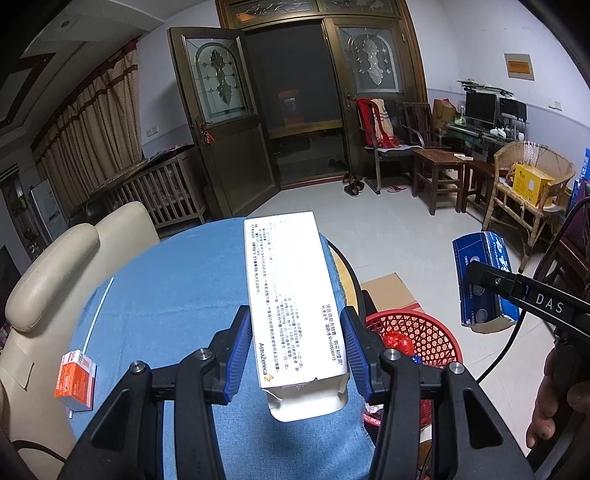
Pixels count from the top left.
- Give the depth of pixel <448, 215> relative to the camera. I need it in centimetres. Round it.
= 158
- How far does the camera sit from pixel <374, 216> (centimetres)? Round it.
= 176
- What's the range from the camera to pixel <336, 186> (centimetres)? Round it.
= 240
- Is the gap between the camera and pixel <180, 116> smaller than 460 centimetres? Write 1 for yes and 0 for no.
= 1
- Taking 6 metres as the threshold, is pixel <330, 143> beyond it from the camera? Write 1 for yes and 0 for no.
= 0
